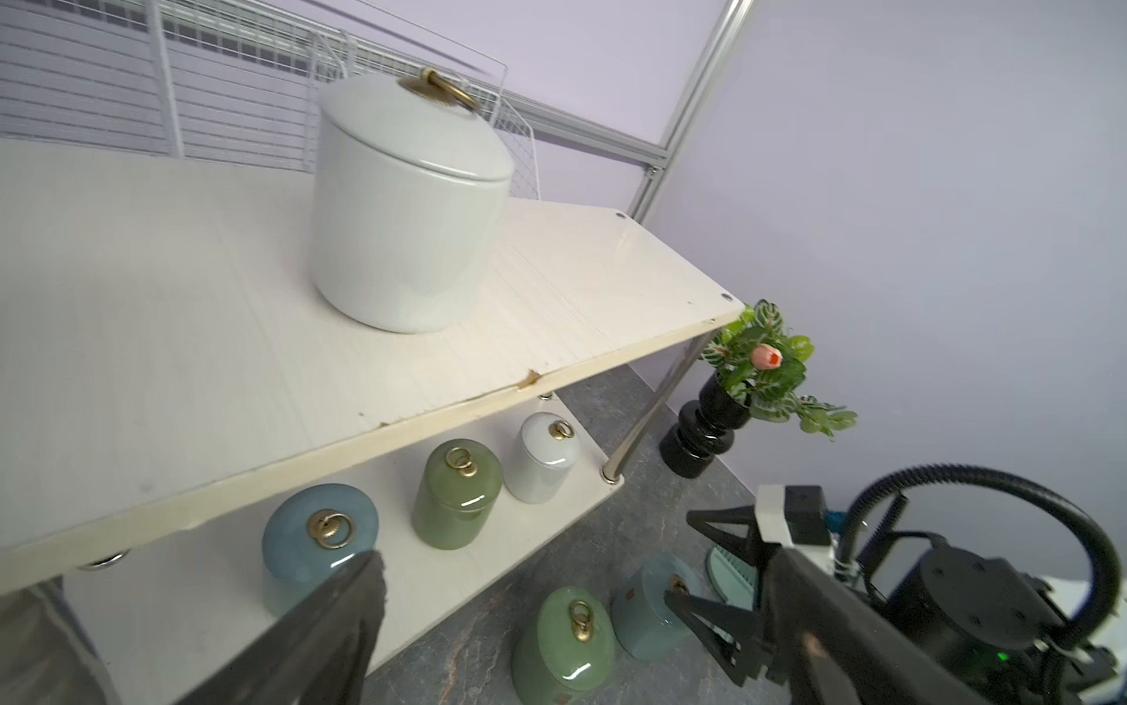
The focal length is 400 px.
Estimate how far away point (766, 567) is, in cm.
30.8
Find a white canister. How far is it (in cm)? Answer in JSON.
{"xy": [412, 160], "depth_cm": 13.4}
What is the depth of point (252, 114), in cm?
40.1
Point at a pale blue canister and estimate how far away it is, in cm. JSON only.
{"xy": [323, 524], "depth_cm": 28.7}
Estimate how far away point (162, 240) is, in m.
0.164
